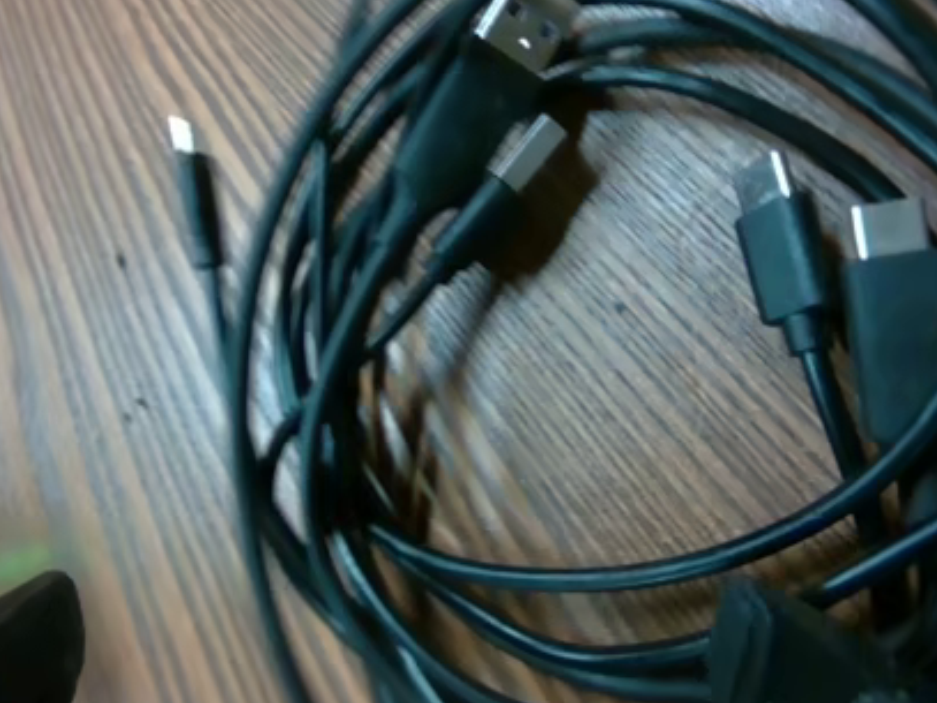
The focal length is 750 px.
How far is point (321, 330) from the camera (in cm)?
14.5
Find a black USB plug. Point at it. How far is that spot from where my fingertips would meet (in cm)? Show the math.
Where the fingertips would meet: at (407, 613), depth ≈ 9.5 cm
Black USB plug: at (486, 97), depth ≈ 12.2 cm
Forward = object depth − fingertip depth = 12.2 − 9.5 = 2.7 cm
Right of the fingertips ≈ 1.3 cm
Down from the fingertips ≈ -7.4 cm
Distance = √(forward² + right² + down²) = √(2.7² + 1.3² + (-7.4)²) = 8.0 cm
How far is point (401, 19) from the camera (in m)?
0.144
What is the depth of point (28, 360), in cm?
23.7
